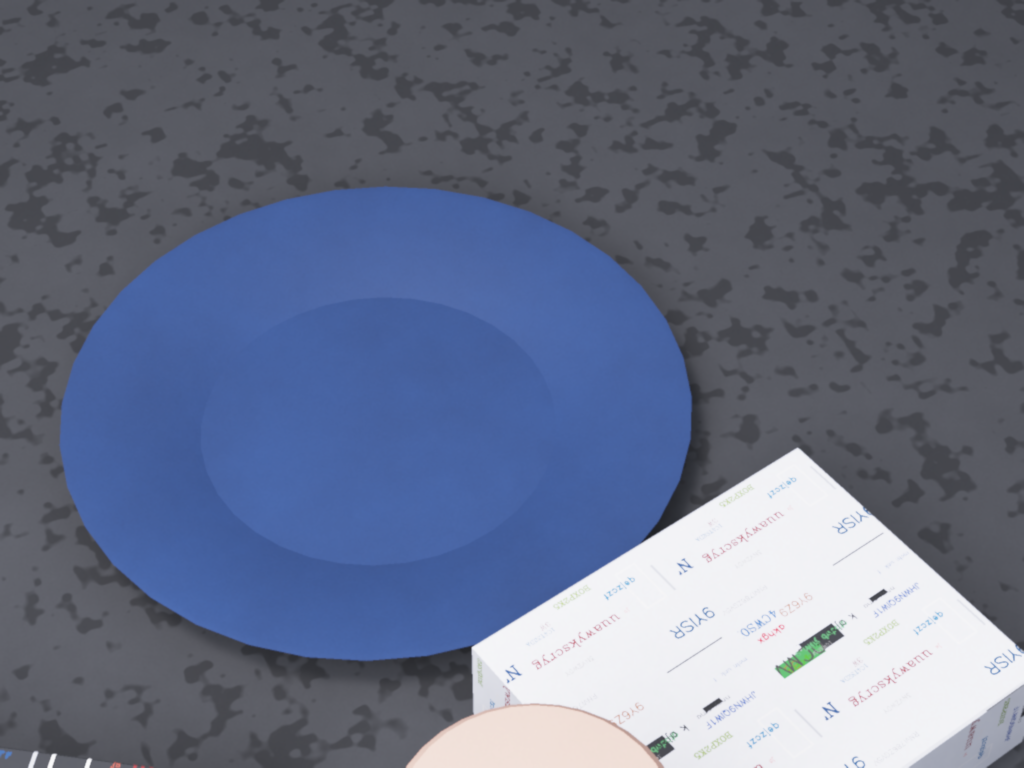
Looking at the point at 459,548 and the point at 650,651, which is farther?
the point at 459,548

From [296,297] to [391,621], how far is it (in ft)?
0.483

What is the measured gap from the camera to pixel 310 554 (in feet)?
2.222

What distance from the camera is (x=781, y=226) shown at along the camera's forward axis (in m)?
0.782

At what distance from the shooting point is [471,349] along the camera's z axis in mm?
736

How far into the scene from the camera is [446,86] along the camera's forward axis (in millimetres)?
834

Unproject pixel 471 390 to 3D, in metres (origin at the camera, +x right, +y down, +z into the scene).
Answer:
(-0.013, 0.002, 0.723)

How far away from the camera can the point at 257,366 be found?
0.731 m

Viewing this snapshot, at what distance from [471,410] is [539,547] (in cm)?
6.7

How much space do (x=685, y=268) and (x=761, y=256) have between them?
28mm

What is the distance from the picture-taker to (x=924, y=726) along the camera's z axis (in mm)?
595

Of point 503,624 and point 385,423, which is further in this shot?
point 385,423

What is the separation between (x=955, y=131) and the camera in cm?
81.6

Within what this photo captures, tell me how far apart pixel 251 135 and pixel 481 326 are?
0.135m

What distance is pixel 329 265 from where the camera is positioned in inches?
29.75

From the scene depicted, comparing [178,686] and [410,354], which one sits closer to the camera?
[178,686]

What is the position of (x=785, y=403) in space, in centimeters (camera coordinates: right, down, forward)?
(9.1, 0.7, 72.5)

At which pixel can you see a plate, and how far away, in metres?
(374, 422), 0.714 metres
